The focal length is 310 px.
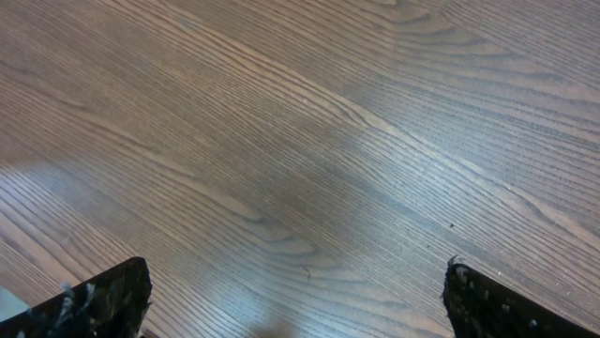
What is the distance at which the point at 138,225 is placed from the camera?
372mm

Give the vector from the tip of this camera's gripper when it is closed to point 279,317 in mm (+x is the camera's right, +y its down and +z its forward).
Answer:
(-23, 134, 249)

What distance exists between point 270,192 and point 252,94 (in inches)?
4.51

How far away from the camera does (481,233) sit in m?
0.314

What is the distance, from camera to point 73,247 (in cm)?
38.5

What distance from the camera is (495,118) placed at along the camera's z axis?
31.4cm

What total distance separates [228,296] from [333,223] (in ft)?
0.491

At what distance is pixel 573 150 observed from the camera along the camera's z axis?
30.2 cm

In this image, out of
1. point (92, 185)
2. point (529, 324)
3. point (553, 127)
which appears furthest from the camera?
point (92, 185)

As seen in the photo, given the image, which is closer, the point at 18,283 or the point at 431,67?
the point at 431,67

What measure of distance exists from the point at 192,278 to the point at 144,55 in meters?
0.278

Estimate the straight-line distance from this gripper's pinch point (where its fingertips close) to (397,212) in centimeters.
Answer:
25.4

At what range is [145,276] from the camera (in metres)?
0.096

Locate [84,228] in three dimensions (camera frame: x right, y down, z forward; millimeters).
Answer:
(-274, 75, 383)

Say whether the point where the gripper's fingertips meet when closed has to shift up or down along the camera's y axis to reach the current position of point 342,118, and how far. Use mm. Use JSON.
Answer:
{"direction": "up", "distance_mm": 90}

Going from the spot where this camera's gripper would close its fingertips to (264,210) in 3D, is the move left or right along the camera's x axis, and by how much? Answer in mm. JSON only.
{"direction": "left", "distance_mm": 40}

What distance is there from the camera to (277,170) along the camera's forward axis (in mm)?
347

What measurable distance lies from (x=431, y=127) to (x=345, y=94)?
0.323 ft

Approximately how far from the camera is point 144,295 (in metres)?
0.094

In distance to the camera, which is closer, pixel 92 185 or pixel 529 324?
pixel 529 324

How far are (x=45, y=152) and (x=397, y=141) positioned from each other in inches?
17.44

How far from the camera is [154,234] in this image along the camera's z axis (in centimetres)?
36.9

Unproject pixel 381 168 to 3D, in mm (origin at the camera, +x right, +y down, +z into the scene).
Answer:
(87, -1, 330)

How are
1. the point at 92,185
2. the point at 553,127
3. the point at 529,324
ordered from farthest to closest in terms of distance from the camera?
the point at 92,185, the point at 553,127, the point at 529,324

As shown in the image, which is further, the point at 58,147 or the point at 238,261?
the point at 58,147

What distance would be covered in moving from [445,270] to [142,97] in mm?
403

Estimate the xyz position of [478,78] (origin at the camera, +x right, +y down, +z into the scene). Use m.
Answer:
(0.186, -0.095, 0.317)
